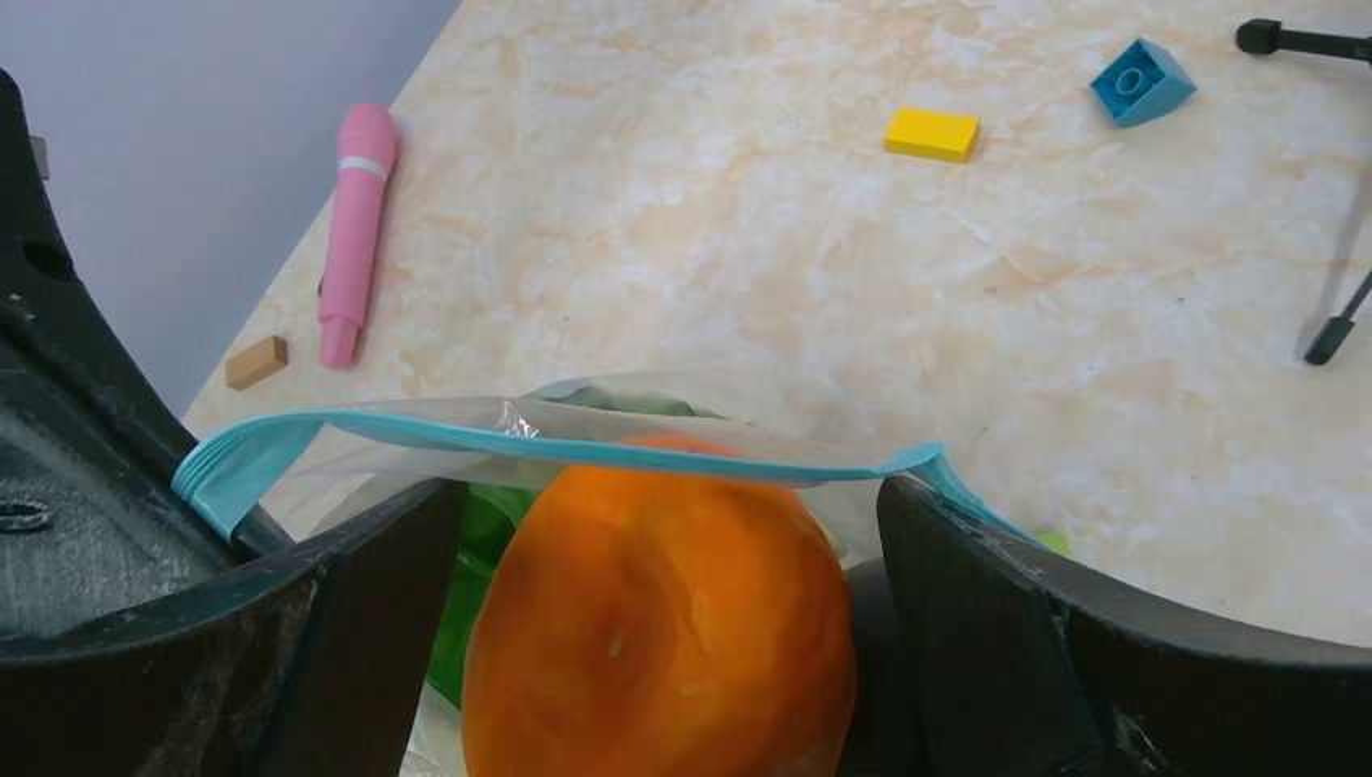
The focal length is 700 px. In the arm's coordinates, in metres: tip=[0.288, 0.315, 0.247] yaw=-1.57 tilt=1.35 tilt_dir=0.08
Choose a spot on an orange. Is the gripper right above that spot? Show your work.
Orange: pixel (664, 664)
Going straight down, the gripper lands at: (667, 489)
Error right in the image ≈ 0.004 m
Error up in the image ≈ -0.037 m
Image right, in the arm's axes = (cos(yaw), sin(yaw)) = (cos(-1.57), sin(-1.57)) = (0.001, -1.000)
Image up, in the arm's axes = (-sin(yaw), cos(yaw)) = (1.000, 0.001)
Move = error right * image right + error up * image up = 0.004 * (0.001, -1.000) + (-0.037) * (1.000, 0.001) = (-0.037, -0.004) m
Goal = tip + move = (0.288, 0.315) + (-0.037, -0.004) = (0.251, 0.311) m
Length of the move = sqrt((-0.037)^2 + (-0.004)^2) = 0.037 m
Lined up (within 0.02 m)? 0.037 >= 0.02, so no
